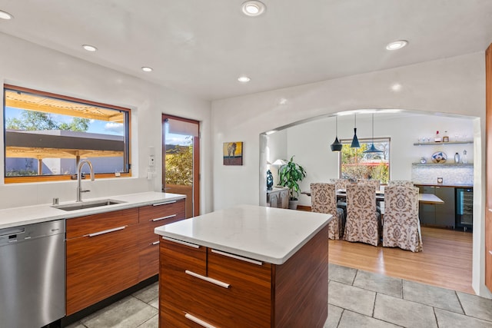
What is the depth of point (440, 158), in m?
5.336
